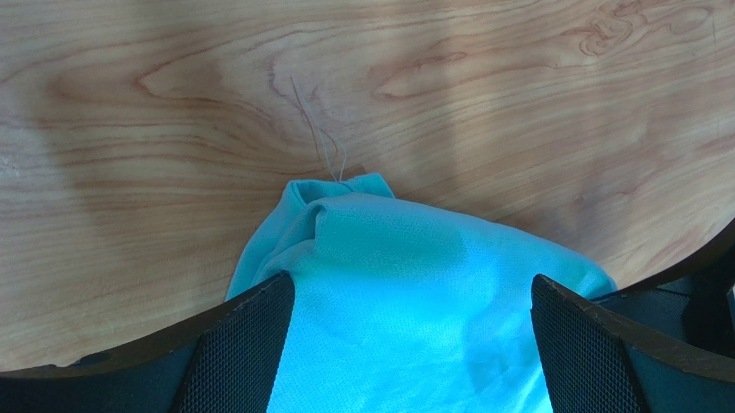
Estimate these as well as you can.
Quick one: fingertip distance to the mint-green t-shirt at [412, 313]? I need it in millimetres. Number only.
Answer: 56
